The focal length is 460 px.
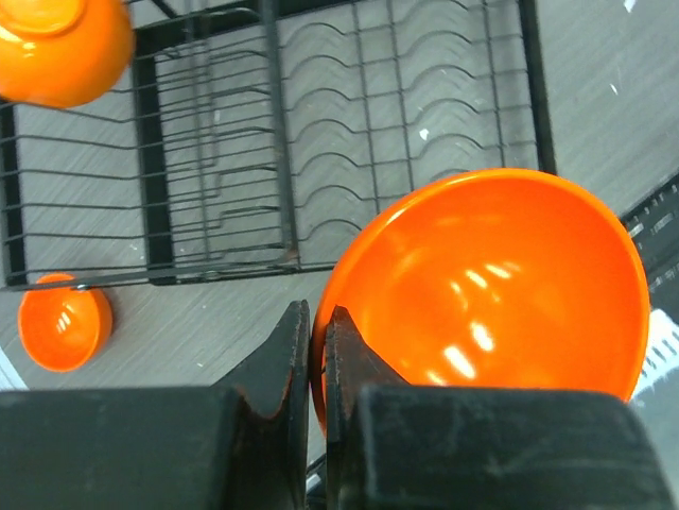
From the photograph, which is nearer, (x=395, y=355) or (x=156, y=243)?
(x=395, y=355)

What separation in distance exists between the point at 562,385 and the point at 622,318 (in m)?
0.03

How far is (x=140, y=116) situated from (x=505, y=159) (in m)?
0.39

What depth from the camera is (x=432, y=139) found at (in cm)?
47.2

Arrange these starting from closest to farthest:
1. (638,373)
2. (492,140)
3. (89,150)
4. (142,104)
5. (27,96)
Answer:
(638,373), (27,96), (492,140), (142,104), (89,150)

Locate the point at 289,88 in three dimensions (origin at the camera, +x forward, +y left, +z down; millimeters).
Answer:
(499, 55, -181)

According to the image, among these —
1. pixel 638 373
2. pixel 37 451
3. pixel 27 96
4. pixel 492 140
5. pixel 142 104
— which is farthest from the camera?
pixel 142 104

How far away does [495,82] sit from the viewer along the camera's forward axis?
460 mm

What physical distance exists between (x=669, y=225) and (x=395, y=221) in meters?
0.43

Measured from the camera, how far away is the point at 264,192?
1.658 feet

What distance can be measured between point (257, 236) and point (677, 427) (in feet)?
1.50

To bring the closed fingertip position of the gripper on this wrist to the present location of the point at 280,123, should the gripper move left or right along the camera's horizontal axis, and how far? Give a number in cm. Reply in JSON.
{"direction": "left", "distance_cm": 2.6}

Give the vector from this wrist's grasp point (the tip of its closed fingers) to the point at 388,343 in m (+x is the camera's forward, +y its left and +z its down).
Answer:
(0.017, -0.025, 0.013)

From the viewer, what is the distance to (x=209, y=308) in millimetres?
536

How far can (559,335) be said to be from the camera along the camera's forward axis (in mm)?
168

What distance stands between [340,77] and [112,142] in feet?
0.98

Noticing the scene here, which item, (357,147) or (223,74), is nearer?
(357,147)

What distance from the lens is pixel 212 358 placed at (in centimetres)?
53.5

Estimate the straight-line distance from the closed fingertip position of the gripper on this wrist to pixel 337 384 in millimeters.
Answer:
69

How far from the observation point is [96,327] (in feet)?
1.65

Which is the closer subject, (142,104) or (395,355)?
(395,355)

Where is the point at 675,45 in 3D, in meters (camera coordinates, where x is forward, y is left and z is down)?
(0.447, -0.321, -0.201)

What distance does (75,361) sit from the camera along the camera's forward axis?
516 mm

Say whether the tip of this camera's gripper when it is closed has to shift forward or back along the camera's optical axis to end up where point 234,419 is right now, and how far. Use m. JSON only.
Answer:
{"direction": "back", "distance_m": 0.113}

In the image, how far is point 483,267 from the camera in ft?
0.55

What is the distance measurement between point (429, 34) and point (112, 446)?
51.3cm

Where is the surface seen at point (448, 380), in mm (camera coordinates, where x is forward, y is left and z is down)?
(171, -40, 47)
